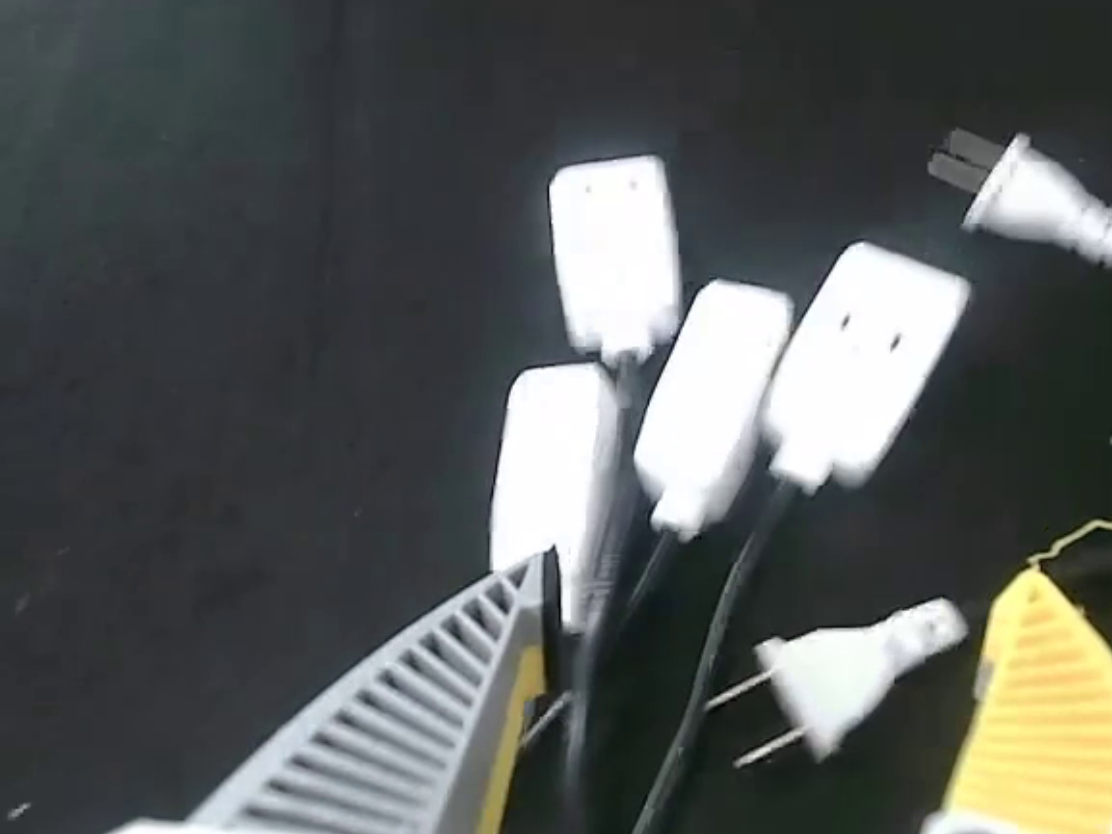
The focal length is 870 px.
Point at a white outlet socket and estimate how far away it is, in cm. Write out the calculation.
Pixel: (872, 338)
Opposite edges: (795, 478), (913, 260)
Apparent size = sqrt((913 - 795)**2 + (478 - 260)**2) = 248 px
Actual size ~ 6.0 cm
Depth = focal length * actual size / apparent size = 870 * 6.0 / 248 = 21.0 cm
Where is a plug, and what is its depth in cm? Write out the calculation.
Pixel: (1030, 199)
Opposite edges: (1024, 240), (1046, 158)
Apparent size = sqrt((1046 - 1024)**2 + (240 - 158)**2) = 85 px
Actual size ~ 2.3 cm
Depth = focal length * actual size / apparent size = 870 * 2.3 / 85 = 23.5 cm
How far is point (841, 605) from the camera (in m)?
0.196
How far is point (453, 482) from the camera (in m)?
0.223
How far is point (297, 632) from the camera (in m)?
0.211
